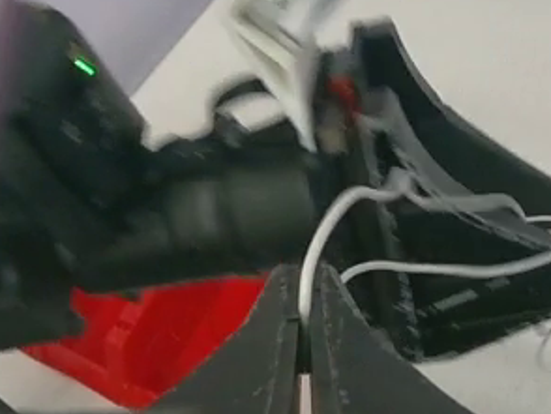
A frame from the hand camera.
Depth estimate for the surface at [12, 242], please. (Unit: meters) Format: JSON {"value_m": 0.276}
Which object has the greater depth, the surface at [197, 98] or the surface at [357, 332]? Format: JSON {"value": "surface at [197, 98]"}
Which one's further back, the surface at [536, 259] or the surface at [117, 399]? Format: JSON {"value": "surface at [117, 399]"}
